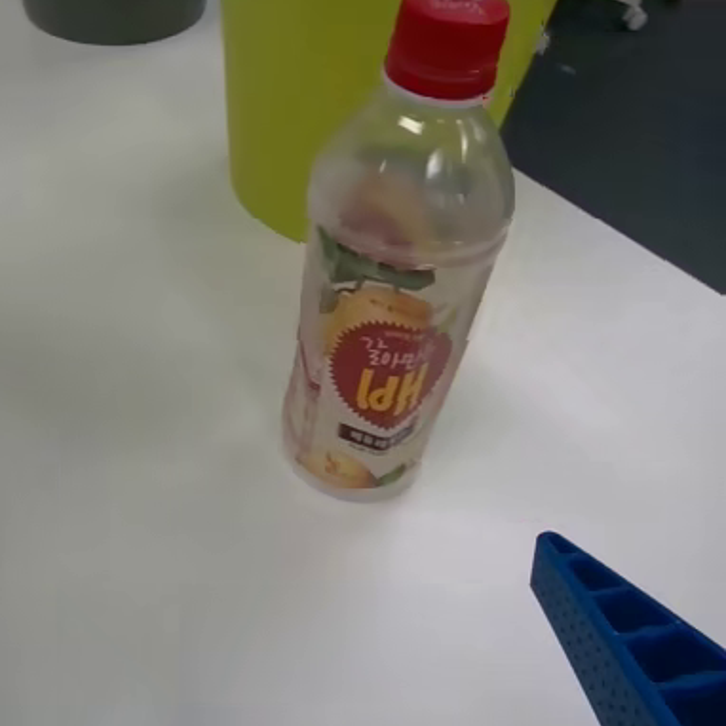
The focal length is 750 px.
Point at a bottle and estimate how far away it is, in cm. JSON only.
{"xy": [407, 223], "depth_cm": 22.6}
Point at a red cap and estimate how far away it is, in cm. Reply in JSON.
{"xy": [439, 38], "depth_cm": 19.8}
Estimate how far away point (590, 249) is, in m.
0.47
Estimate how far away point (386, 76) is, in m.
0.22
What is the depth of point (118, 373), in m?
0.38
